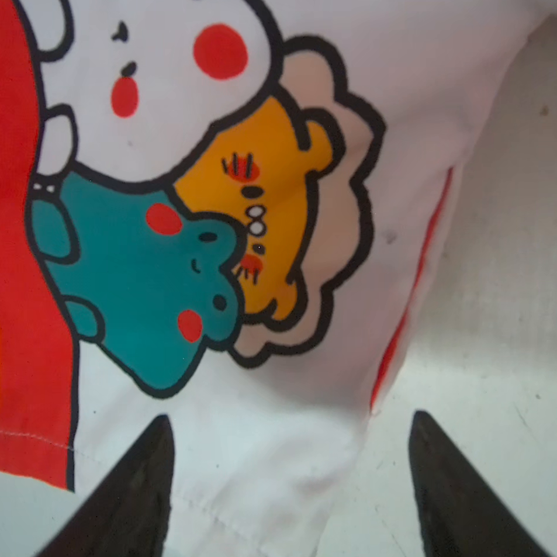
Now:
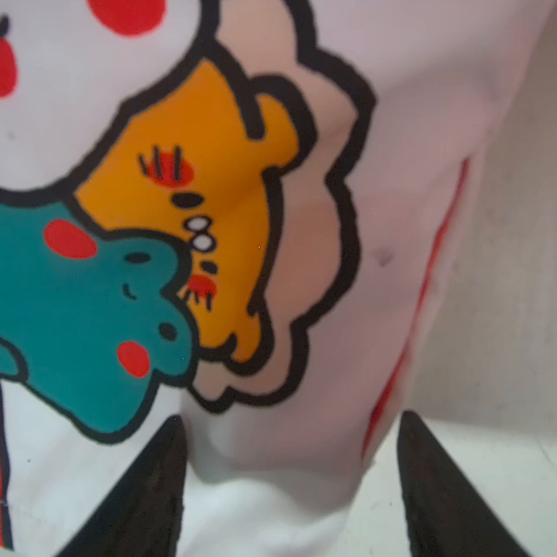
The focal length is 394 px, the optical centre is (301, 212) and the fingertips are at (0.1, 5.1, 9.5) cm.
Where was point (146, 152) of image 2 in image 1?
[228, 157]
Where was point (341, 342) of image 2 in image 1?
[357, 300]
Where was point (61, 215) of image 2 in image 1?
[161, 200]
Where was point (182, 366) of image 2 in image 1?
[226, 332]
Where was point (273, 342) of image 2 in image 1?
[307, 302]
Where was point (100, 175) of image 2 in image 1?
[193, 171]
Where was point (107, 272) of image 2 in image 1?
[183, 247]
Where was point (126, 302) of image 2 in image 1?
[192, 275]
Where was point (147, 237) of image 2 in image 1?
[219, 219]
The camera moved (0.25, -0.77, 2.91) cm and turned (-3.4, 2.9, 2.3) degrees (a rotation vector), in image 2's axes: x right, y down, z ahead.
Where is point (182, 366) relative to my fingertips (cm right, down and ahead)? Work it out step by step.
Same point in image 1: (226, 332)
Lens distortion: small
Without the rotation = (226, 332) rotated by (3.4, -2.9, -2.3) degrees = (211, 311)
Parallax in y = 311 - 366 = -55 px
Pixels from centre = 311 - 212 = 99 px
Depth = (focal length * move down - pixels from centre * move ahead) / parallax = (394 * (-0.77) - 99 * 2.91) / (-55) = (-303.38 - 288.09) / (-55) = -591.47 / (-55) = 10.8 cm
Right of the camera ≈ -3.2 cm
Down from the camera ≈ 3.9 cm
Offset = (right, down, depth) - fingertips = (-3.2, 3.9, 10.8) - (0.1, 5.1, 9.5) = (-3.3, -1.2, 1.3) cm
Between the fingers? no
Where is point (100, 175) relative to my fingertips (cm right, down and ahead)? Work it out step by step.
Same point in image 1: (193, 171)
Lens distortion: small
Without the rotation = (193, 171) rotated by (3.4, -2.9, -2.3) degrees = (168, 151)
Parallax in x = 168 - 100 = 68 px
Pixels from centre = 168 - 301 = -133 px
Depth = (focal length * move right - pixels from centre * move ahead) / parallax = (394 * 0.25 - (-133) * 2.91) / 68 = (98.5 - (-387.03)) / 68 = 485.53 / 68 = 7.1 cm
Right of the camera = (x - centre x) * depth / focal length = (100 - 301) * 7.1 / 394 = -3.6 cm
Down from the camera = (y - centre y) * depth / focal length = (175 - 212) * 7.1 / 394 = -0.7 cm
Offset = (right, down, depth) - fingertips = (-3.6, -0.7, 7.1) - (0.1, 5.1, 9.5) = (-3.7, -5.8, -2.4) cm
Between the fingers? no
